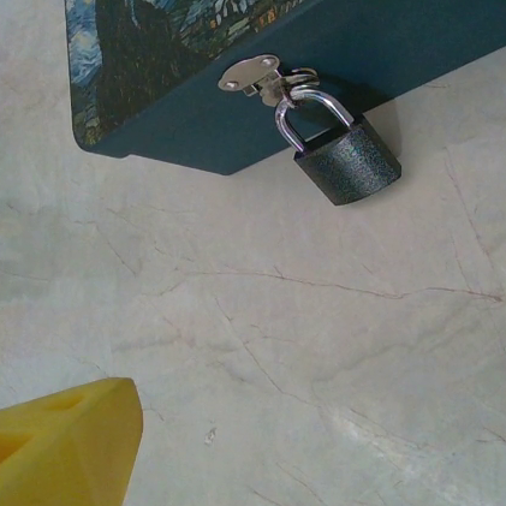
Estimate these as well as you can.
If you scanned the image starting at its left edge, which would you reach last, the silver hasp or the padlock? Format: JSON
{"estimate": "the padlock"}
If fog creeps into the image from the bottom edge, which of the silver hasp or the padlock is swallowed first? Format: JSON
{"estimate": "the padlock"}
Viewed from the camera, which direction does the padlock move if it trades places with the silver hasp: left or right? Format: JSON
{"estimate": "left"}
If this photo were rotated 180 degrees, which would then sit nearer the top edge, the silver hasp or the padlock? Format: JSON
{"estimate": "the padlock"}
